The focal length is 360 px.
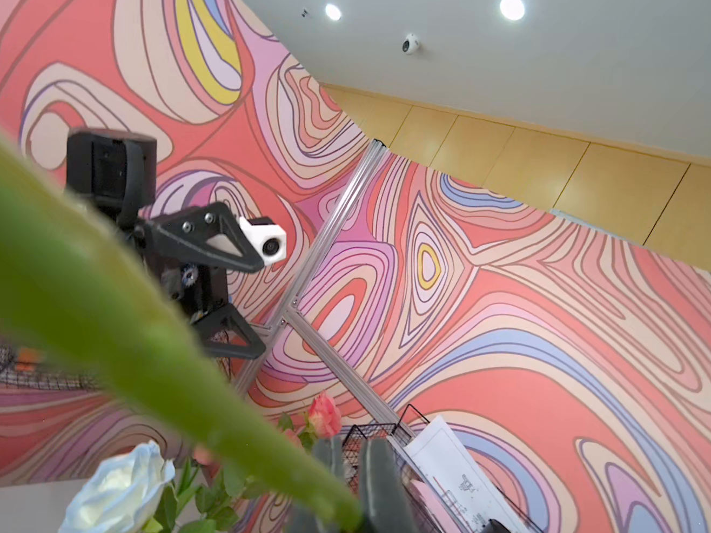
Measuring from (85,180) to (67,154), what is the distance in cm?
2.3

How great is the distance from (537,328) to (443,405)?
0.745 feet

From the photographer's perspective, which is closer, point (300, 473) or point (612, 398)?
point (300, 473)

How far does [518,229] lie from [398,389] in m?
0.401

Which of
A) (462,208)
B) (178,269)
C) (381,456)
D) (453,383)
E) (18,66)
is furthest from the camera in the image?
(462,208)

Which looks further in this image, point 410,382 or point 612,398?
point 410,382

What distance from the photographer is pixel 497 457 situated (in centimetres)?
64.5

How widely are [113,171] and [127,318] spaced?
337mm

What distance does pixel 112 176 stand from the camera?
317 mm

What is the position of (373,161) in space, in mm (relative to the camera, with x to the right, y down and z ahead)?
(47, -265, 971)

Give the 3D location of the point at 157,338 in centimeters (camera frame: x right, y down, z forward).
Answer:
(-2.6, 0.9, 4.8)

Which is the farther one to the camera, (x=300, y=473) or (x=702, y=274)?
(x=702, y=274)

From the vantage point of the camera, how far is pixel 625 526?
52.7 centimetres

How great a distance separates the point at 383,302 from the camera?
86.7 centimetres

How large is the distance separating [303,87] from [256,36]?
135mm

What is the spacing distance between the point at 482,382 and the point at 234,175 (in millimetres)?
634

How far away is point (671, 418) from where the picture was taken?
0.533 meters

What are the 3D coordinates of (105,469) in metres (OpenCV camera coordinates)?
(-0.198, 0.150, 0.294)

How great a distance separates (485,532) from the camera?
0.515m

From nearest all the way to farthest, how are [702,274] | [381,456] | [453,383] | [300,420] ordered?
[381,456]
[702,274]
[453,383]
[300,420]

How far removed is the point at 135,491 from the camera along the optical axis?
0.962ft

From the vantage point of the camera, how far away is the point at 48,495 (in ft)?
2.344

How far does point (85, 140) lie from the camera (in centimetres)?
30.6
